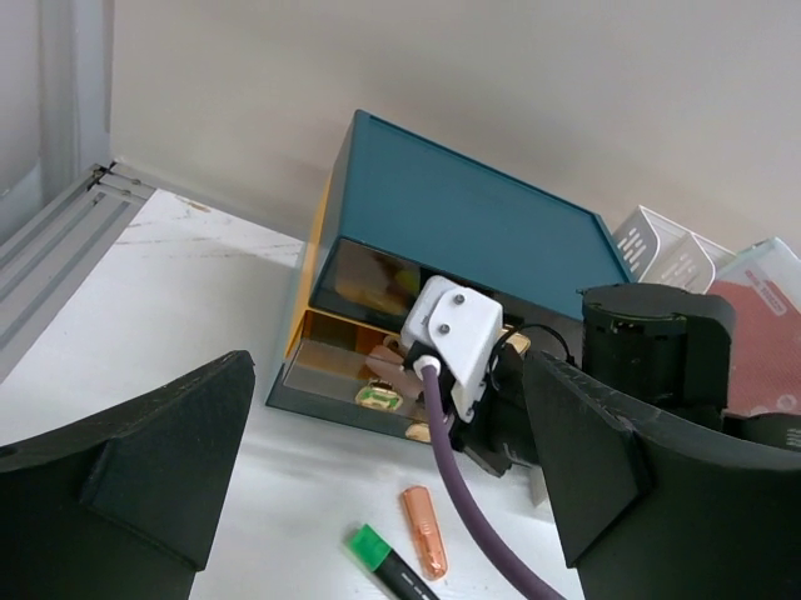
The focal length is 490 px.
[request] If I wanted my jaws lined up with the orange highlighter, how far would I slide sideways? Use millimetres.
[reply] 26mm to the right
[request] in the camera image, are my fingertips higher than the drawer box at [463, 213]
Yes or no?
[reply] No
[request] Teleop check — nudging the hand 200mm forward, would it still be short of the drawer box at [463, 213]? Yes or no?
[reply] Yes
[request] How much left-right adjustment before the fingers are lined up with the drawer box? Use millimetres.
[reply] 62mm to the right
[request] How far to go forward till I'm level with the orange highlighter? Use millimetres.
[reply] 44mm
